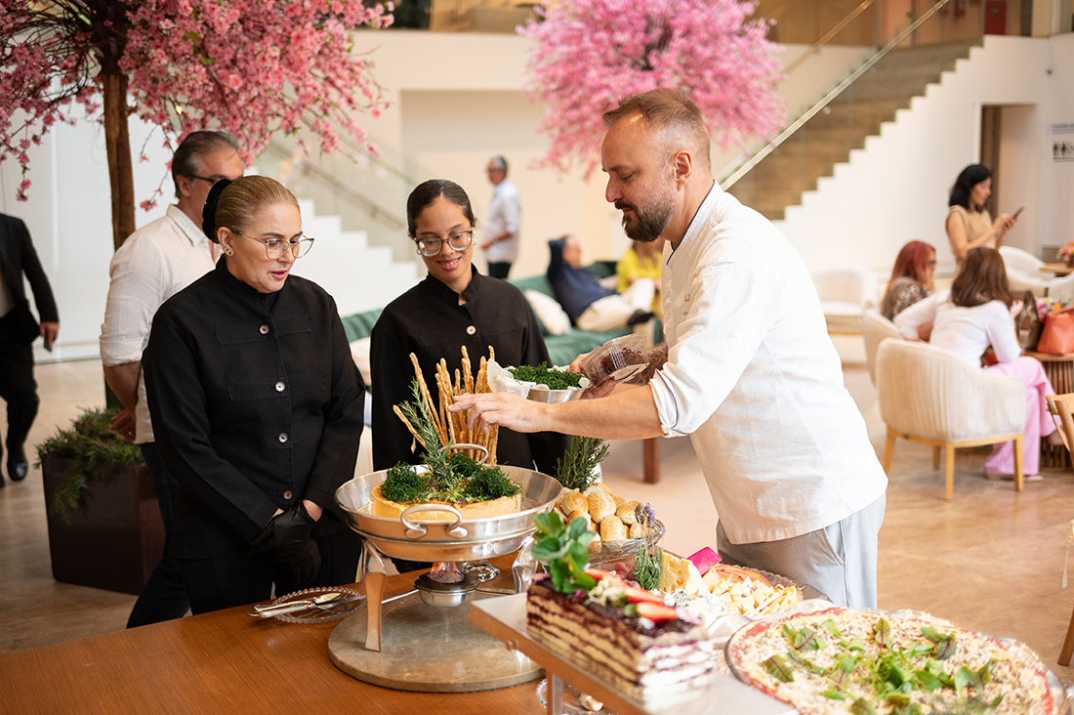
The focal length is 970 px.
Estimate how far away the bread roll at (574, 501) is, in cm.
200.4
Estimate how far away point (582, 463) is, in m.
2.143
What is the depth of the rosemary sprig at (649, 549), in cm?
170.0
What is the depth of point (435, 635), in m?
1.688
